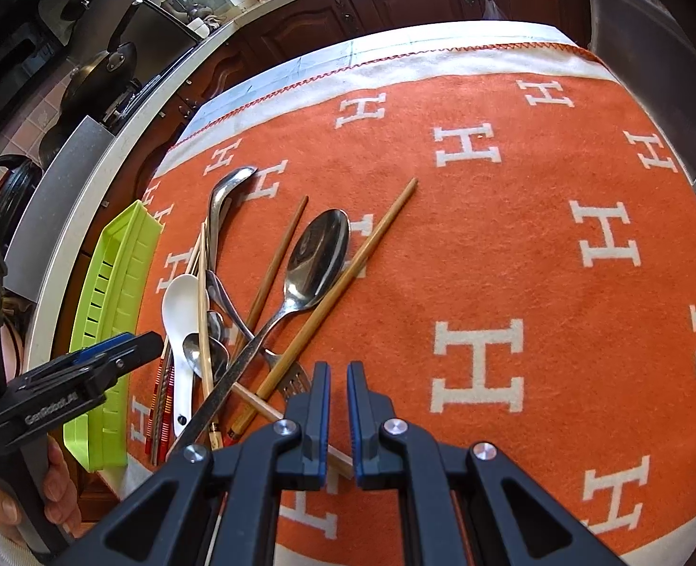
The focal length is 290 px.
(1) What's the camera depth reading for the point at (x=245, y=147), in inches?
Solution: 11.2 inches.
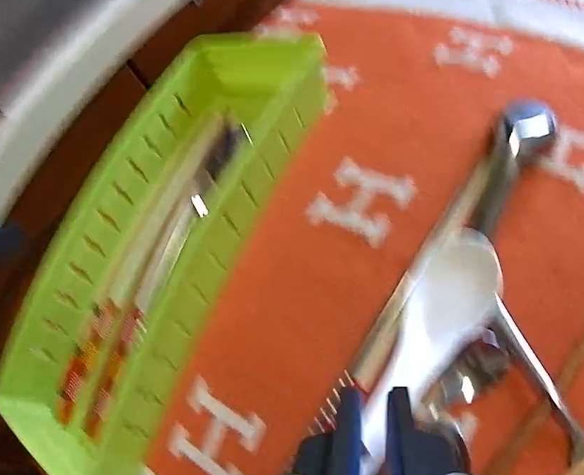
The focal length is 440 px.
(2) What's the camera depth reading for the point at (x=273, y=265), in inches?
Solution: 9.5 inches.
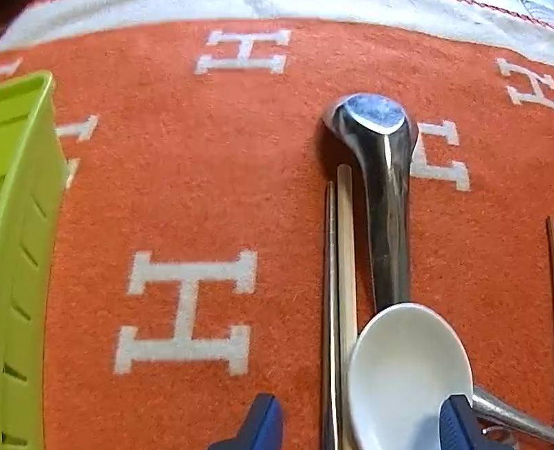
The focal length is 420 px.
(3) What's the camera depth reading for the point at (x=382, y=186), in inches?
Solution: 5.7 inches.
